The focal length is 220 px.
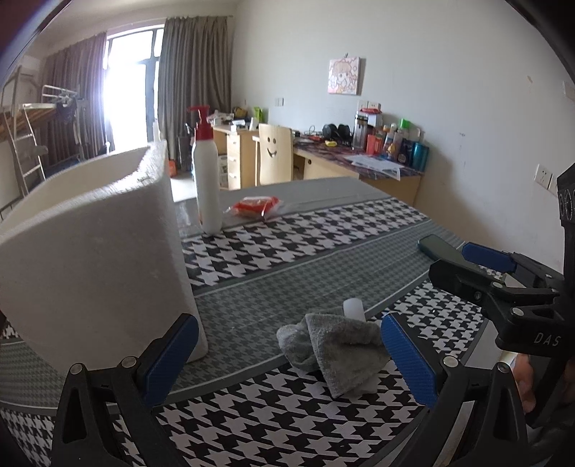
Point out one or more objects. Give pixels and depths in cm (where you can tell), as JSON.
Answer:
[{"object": "large white foam box", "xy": [93, 248]}, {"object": "small grey terry cloth", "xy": [338, 348], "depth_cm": 16.6}, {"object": "red-and-clear plastic packet", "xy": [257, 207]}, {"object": "black-and-white houndstooth tablecloth", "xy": [323, 248], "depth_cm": 33.1}]

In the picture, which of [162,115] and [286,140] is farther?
[162,115]

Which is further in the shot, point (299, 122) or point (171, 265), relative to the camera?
point (299, 122)

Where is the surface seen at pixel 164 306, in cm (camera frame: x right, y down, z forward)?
(-7.8, 3.5, 12.1)

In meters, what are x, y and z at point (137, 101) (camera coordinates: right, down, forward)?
(-2.373, -2.323, 2.247)

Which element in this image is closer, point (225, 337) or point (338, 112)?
point (225, 337)

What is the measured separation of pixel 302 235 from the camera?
0.36 m

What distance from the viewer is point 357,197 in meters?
0.51

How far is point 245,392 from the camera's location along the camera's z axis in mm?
155

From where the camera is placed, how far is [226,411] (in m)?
0.14

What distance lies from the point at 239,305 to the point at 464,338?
280mm

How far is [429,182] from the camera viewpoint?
1.00 metres

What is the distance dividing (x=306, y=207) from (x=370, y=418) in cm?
38.0

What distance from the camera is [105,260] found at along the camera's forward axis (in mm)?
84

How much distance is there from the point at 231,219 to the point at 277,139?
2.816 ft

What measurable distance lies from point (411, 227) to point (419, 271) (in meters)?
0.15

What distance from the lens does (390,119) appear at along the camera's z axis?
1.05 meters

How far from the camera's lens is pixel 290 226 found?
373 millimetres
